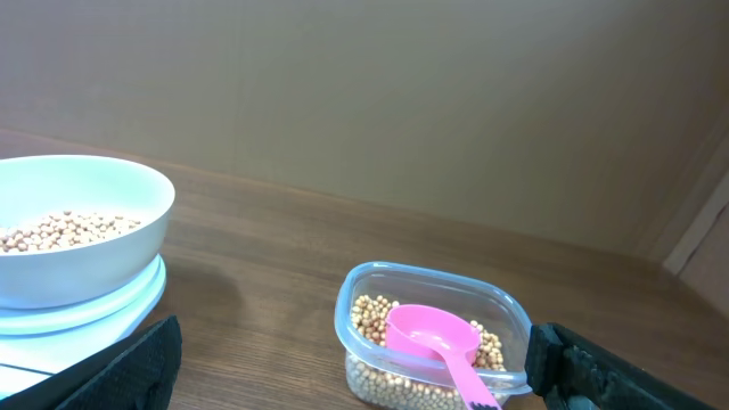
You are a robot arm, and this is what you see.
After going 10 in forward, am I still short of the pink scoop? Yes or no?
no

For alignment with the container at 399,380, how should the TCP move sideways and vertically in the tool frame, in inches?
right: 1.1 in / down: 6.0 in

Do I correct left or right to get aligned with the pink scoop?
right

